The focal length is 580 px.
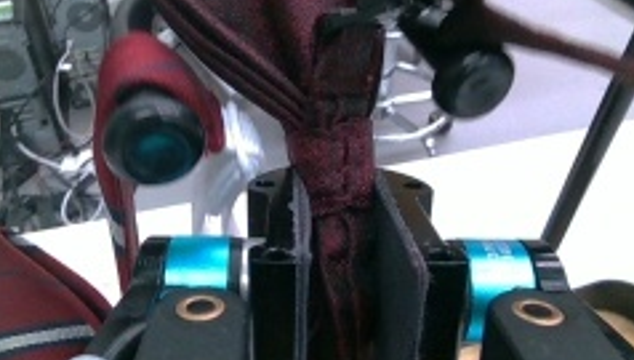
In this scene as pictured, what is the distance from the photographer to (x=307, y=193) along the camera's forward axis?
0.302ft

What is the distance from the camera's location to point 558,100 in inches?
64.91

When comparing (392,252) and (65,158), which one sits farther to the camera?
(65,158)

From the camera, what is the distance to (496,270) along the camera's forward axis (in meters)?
0.081

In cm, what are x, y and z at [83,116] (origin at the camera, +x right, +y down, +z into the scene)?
(-60.8, -16.7, 147.4)

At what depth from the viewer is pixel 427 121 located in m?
1.488

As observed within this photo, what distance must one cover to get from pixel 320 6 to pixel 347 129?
1.9 centimetres

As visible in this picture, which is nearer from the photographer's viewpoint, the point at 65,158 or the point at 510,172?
the point at 510,172

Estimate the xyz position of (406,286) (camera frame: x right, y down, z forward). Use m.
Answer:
(0.012, 0.015, 0.080)

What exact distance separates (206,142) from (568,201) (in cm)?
17.2

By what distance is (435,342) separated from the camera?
0.254 feet

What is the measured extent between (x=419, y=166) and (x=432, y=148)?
1.076 metres

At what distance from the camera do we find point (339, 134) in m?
0.090

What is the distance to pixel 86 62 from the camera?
1.466m

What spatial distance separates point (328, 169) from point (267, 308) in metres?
0.024

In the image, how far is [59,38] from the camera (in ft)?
4.629

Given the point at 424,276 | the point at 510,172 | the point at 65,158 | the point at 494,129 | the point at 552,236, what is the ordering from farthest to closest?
the point at 494,129
the point at 65,158
the point at 510,172
the point at 552,236
the point at 424,276
